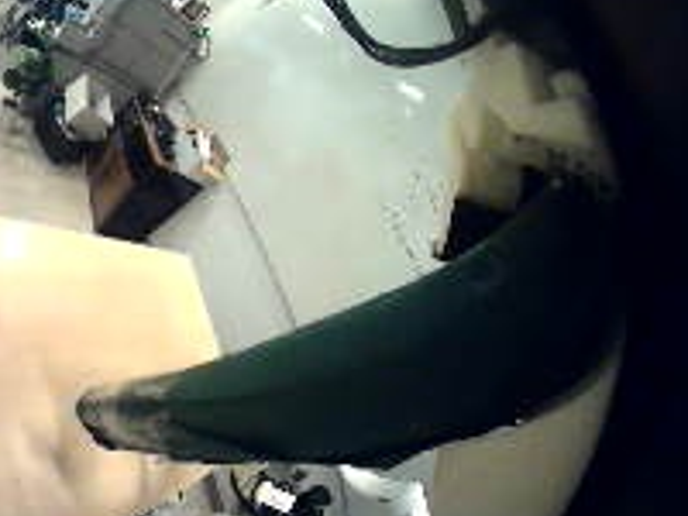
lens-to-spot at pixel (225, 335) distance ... 1.3 m.
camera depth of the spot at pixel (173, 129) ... 1.5 m.
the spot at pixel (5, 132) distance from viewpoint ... 0.6 m.
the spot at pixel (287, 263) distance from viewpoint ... 1.3 m.
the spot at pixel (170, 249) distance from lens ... 1.4 m.
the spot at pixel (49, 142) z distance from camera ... 0.9 m.
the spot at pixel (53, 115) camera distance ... 0.8 m.
